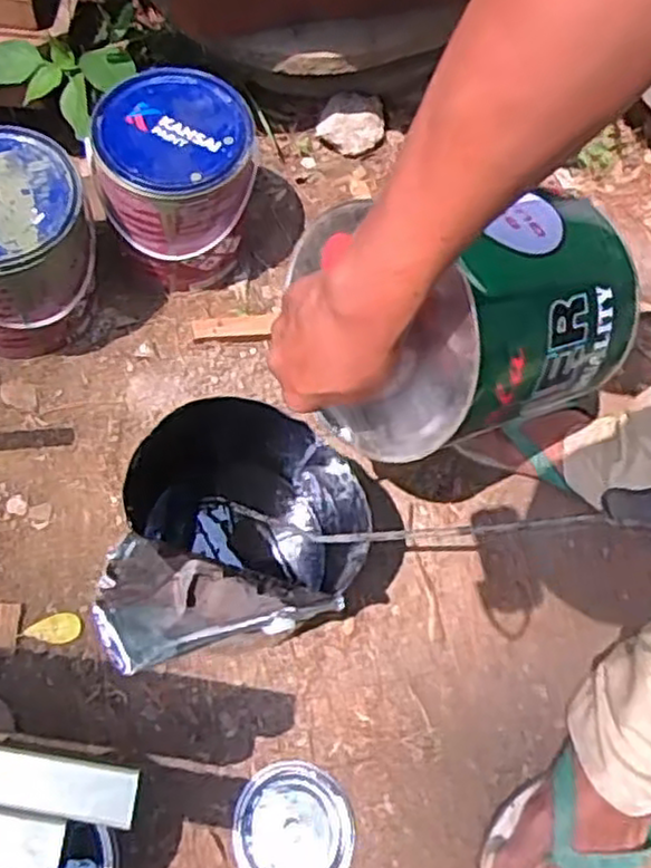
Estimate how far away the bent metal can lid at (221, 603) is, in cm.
55.7
